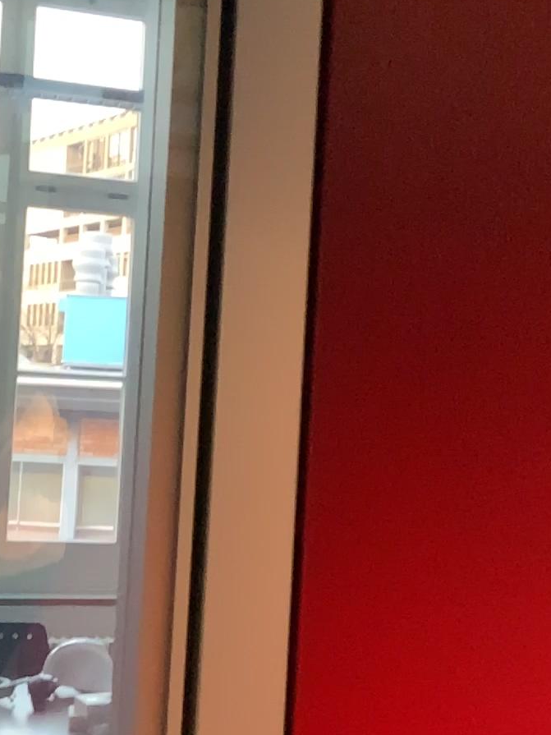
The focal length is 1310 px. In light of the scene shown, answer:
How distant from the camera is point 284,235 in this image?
0.70 m

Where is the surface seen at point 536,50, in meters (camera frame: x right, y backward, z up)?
(0.15, -0.75, 0.18)

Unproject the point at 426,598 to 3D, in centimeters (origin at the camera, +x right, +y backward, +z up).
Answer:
(8, -73, -13)

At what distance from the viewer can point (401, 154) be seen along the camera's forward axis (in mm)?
729

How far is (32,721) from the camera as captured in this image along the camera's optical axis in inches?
154

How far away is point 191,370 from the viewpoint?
27.4 inches

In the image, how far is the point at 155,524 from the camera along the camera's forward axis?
694 mm

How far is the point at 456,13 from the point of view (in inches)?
29.1

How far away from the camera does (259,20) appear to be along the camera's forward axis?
2.30 ft

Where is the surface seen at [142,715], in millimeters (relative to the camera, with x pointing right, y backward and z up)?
(-71, -700, -186)

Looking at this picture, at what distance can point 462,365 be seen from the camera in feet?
2.42

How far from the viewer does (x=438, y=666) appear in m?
0.73
